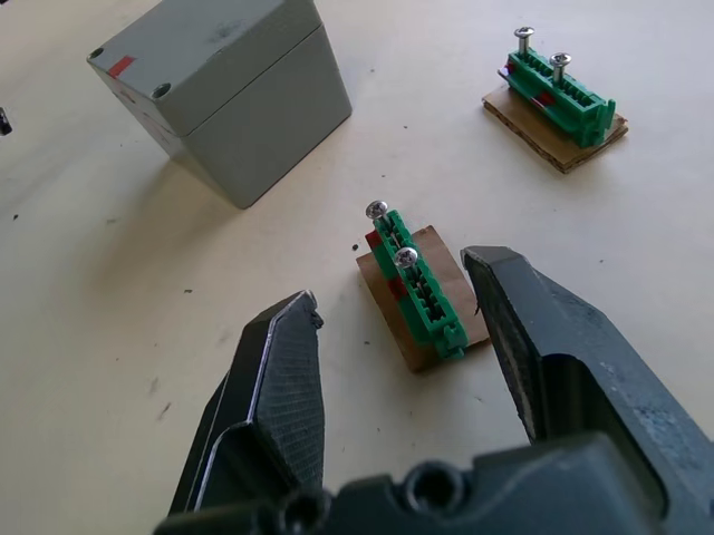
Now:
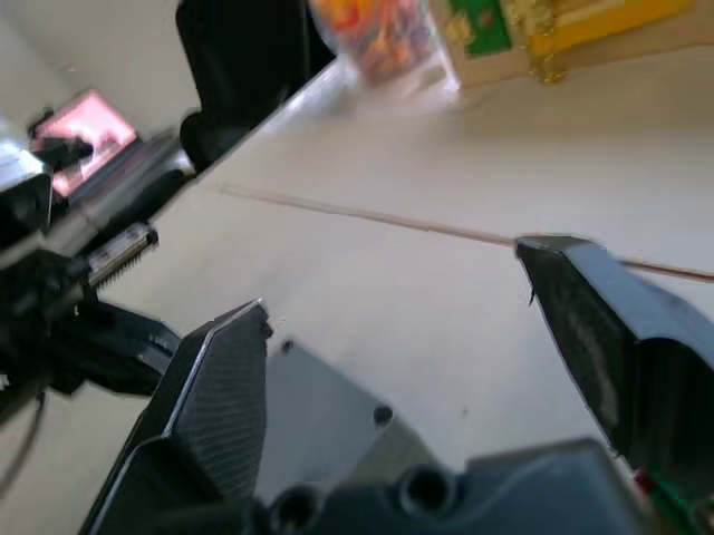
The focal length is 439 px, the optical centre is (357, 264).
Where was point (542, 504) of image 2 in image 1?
on the gripper
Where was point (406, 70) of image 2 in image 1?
out of view
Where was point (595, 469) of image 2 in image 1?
on the gripper
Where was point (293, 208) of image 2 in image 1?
out of view
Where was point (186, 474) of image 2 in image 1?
on the gripper
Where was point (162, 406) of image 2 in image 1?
on the gripper
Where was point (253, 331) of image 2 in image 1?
on the gripper
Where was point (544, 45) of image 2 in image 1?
out of view
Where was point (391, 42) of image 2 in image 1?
out of view
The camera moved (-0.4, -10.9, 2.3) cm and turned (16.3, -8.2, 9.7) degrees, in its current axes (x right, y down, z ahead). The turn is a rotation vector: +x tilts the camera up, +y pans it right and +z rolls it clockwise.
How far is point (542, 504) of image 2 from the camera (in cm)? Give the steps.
Match in image 1: it moves with the camera, so can't triangulate
Depth by eye ≈ 4.7 cm
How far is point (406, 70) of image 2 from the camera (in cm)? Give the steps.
Match in image 1: out of view, so can't triangulate
Depth by eye ≈ 52.3 cm
